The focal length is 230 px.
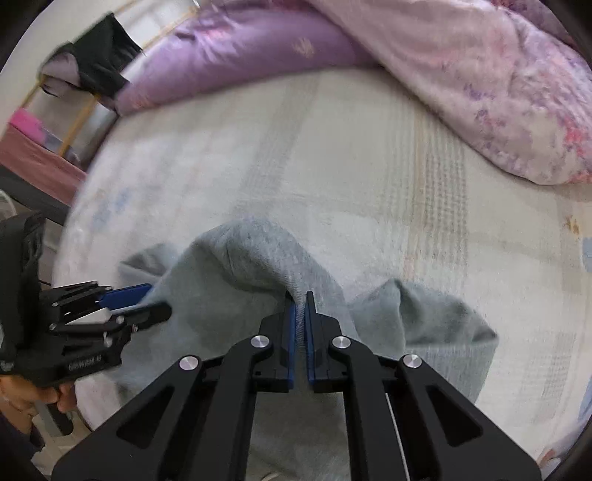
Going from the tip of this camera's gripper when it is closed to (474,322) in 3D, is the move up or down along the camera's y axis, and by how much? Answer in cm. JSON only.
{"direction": "down", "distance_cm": 4.6}

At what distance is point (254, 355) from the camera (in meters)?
0.074

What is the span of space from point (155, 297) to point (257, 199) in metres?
0.180

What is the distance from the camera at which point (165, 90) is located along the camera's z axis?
41.7 cm

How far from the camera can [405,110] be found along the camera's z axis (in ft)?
0.917

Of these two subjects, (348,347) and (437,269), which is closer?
(348,347)

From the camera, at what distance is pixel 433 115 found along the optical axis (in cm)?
26.3

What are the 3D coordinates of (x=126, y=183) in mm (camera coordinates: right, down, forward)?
(-416, -142, 435)

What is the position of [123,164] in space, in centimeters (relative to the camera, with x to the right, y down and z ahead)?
(-48.4, -21.6, 47.9)

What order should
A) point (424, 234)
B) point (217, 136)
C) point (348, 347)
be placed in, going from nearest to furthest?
point (348, 347), point (424, 234), point (217, 136)

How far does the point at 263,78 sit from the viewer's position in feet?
1.168

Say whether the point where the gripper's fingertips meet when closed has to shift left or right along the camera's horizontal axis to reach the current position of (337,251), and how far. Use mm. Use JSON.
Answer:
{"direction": "right", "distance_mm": 45}

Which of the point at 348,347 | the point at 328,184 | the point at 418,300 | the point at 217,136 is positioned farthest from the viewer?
the point at 217,136

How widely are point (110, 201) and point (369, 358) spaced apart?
64.6cm

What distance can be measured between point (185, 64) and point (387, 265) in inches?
23.36

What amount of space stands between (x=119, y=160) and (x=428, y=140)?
0.762 meters

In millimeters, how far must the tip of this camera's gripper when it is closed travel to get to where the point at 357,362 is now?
63

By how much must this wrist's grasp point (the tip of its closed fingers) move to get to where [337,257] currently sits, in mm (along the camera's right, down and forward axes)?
(45, -18, 121)

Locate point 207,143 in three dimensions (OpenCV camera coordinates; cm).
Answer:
(-16.3, -18.1, 37.3)

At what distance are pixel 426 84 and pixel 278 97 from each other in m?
0.257

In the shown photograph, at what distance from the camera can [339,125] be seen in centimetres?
30.2

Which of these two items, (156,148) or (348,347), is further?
(156,148)

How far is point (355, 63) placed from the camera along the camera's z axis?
286 millimetres

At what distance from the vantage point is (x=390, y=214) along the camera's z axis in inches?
9.71

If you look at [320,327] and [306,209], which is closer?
[320,327]

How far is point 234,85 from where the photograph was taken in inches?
16.28

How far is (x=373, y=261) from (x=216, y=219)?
0.216 metres
